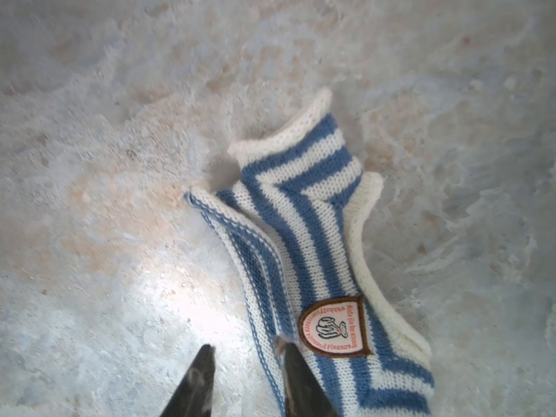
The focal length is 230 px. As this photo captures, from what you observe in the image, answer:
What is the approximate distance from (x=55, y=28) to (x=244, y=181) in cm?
14.3

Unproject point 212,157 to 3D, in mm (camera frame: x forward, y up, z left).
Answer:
(136, 28, 40)

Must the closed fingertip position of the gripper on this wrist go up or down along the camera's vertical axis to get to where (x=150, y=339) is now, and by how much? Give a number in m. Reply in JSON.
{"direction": "down", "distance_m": 0.024}

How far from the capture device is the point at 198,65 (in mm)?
134

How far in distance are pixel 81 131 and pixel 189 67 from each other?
0.251ft

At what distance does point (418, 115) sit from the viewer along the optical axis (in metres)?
0.141

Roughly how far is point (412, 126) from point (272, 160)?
0.078 metres

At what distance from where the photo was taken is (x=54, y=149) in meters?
0.131

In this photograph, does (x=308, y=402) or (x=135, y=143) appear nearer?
(x=308, y=402)

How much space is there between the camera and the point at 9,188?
0.130 metres

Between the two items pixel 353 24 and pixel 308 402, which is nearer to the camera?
pixel 308 402

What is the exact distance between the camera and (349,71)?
0.454 ft

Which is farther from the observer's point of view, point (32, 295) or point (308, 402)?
point (32, 295)

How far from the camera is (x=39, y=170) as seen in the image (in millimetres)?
131

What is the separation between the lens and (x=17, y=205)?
13.1 cm

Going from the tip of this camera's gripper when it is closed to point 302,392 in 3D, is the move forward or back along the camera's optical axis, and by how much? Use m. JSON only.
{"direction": "back", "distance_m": 0.023}

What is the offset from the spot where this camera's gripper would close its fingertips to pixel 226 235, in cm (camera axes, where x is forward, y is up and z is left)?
(4.0, 4.2, 1.5)

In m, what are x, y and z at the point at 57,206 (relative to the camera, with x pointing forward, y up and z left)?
(0.132, 0.002, 0.144)

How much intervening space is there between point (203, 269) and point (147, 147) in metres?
0.078

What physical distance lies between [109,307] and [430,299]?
19.9cm

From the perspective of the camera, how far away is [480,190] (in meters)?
0.145

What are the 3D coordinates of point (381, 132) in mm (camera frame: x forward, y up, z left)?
(141, 38, -55)

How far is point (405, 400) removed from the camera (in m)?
0.135

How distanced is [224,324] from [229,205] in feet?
0.234

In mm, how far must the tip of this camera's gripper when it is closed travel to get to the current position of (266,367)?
53
